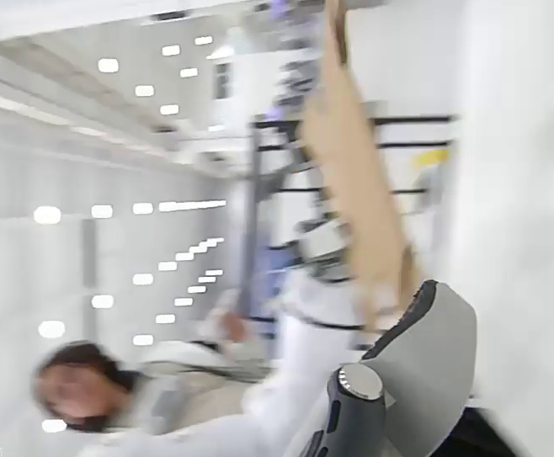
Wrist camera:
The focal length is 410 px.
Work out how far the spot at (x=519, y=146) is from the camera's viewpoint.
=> Approximately 0.579 m.
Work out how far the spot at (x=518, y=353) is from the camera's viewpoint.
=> Approximately 0.552 m.
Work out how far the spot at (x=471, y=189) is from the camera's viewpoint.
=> Approximately 0.731 m.
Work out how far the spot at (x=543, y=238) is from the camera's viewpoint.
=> Approximately 0.514 m.
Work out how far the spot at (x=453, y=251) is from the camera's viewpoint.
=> Approximately 0.805 m.
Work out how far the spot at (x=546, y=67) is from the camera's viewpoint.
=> Approximately 0.521 m.
